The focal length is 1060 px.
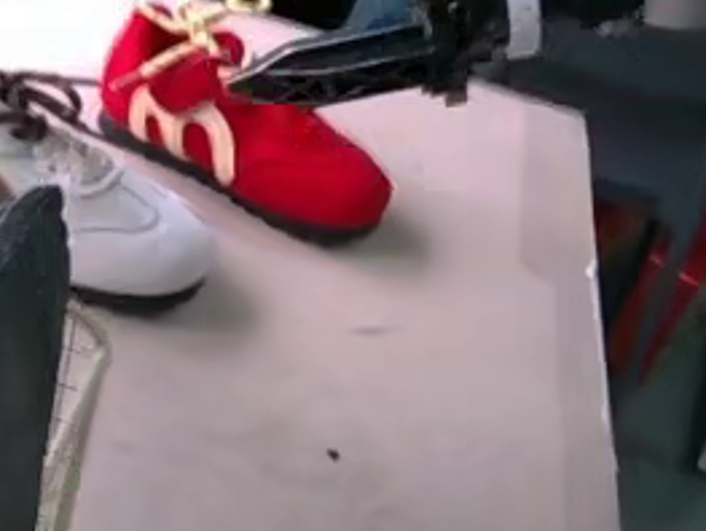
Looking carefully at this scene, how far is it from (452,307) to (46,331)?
0.42 metres

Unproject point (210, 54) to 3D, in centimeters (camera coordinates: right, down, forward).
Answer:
(-6.6, -10.0, 49.0)

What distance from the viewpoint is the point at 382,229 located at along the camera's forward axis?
539 mm

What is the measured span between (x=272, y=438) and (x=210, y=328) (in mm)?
62

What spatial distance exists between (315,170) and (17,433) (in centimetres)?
41.5

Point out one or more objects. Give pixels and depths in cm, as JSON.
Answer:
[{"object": "red shoe", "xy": [245, 135], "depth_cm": 49.4}]

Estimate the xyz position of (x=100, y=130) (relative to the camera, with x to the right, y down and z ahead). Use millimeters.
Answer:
(-126, -69, 524)

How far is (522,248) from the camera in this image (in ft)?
1.84

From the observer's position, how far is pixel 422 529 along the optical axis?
39.1 cm

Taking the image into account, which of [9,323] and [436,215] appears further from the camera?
[436,215]

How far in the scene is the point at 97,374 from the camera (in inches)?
10.70

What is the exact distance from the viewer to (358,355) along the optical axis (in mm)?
456

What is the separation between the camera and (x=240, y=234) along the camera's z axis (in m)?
0.50

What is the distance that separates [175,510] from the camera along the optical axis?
365 mm

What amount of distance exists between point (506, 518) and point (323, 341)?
0.345 ft

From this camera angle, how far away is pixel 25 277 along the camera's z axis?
0.09 m
